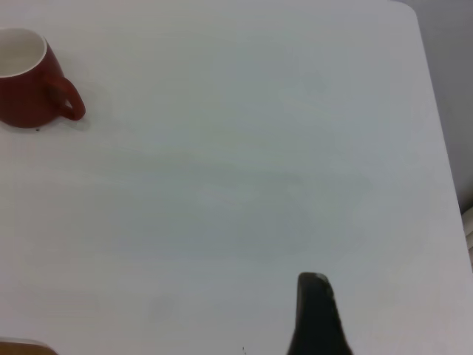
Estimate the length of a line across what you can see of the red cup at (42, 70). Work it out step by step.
Physical size ≈ 10.3 cm
Edges: (42, 36), (42, 124)
Size in the image = 124 − 36 = 88 px
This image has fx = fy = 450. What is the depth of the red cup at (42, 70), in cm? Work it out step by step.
Depth = focal length × physical size ÷ size in the image = 450 × 10.3 ÷ 88 = 52.7 cm
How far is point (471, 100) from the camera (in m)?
0.75
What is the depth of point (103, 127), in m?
0.56
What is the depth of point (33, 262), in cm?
46.9
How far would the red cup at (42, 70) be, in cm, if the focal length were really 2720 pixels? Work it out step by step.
Depth = focal length × physical size ÷ size in the image = 2720 × 10.3 ÷ 88 = 318.4 cm
